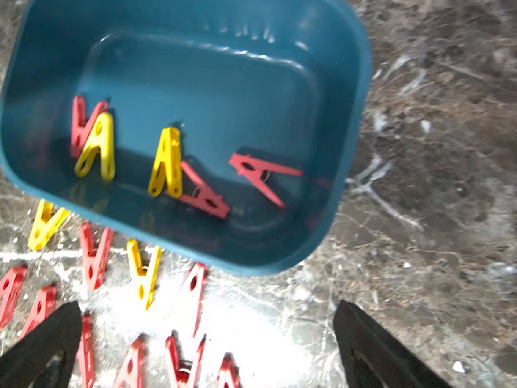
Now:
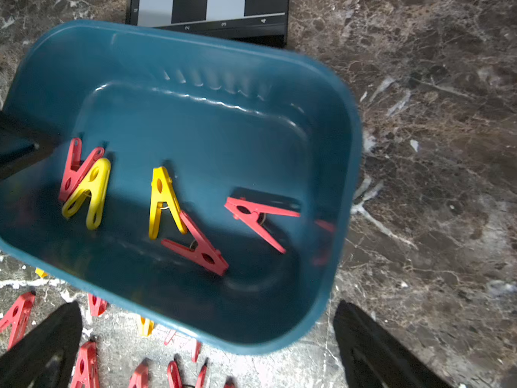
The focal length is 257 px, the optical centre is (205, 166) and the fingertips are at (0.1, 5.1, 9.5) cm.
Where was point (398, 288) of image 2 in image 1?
[401, 268]
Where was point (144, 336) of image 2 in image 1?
[141, 311]
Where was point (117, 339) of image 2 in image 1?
[113, 314]
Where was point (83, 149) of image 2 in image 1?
[87, 107]
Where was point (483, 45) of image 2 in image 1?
[502, 26]
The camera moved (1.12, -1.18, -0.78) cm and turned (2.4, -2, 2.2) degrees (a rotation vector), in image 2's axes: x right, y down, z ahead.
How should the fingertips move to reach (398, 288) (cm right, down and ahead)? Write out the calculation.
In image 1: (401, 268)
Lens distortion: small
Corrected for the turn = (401, 268) rotated by (-2.4, 2, -2.2) degrees = (423, 276)
Parallax in x = 423 - 398 = 25 px
Pixels from centre = 423 - 205 = 218 px
Depth = (focal length * move right - pixels from centre * move ahead) / parallax = (257 * 1.12 - 218 * (-0.78)) / 25 = (287.84 - (-170.04)) / 25 = 457.88 / 25 = 18.3 cm
Right of the camera ≈ 13.9 cm
Down from the camera ≈ 8.1 cm
From the fingertips = (right, down, depth) - fingertips = (13.9, 8.1, 18.3) - (0.1, 5.1, 9.5) = (13.8, 3.0, 8.8) cm
Is that point where the fingertips would close? no
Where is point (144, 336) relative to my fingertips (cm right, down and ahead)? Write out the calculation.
In image 1: (141, 311)
Lens distortion: small
Corrected for the turn = (141, 311) rotated by (-2.4, 2, -2.2) degrees = (155, 327)
Parallax in x = 155 - 144 = 11 px
Pixels from centre = 155 - 205 = -50 px
Depth = (focal length * move right - pixels from centre * move ahead) / parallax = (257 * 1.12 - (-50) * (-0.78)) / 11 = (287.84 - 39) / 11 = 248.84 / 11 = 22.6 cm
Right of the camera ≈ -5.4 cm
Down from the camera ≈ 13.9 cm
From the fingertips = (right, down, depth) - fingertips = (-5.4, 13.9, 22.6) - (0.1, 5.1, 9.5) = (-5.5, 8.8, 13.1) cm
Is that point where the fingertips would close? no
